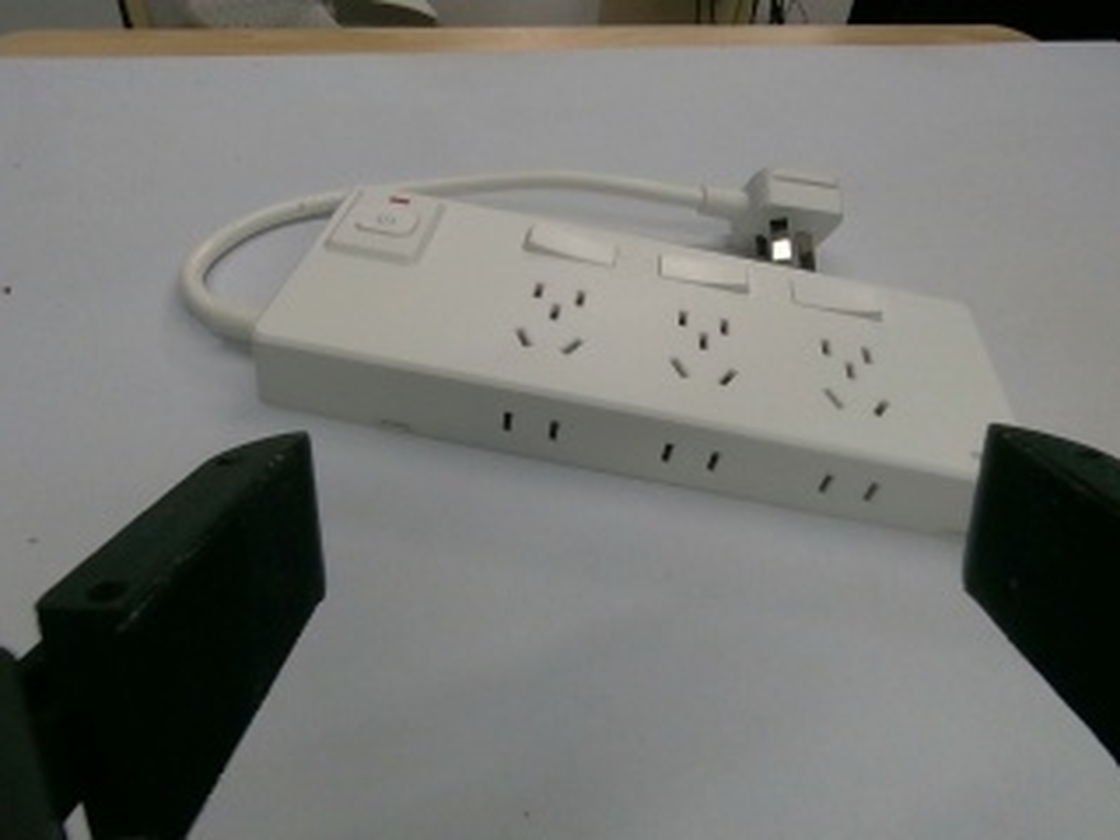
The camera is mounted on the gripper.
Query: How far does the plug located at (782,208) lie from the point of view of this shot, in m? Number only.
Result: 0.281
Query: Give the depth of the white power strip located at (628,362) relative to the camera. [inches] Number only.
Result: 8.3
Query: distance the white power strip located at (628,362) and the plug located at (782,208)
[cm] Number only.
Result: 11.3
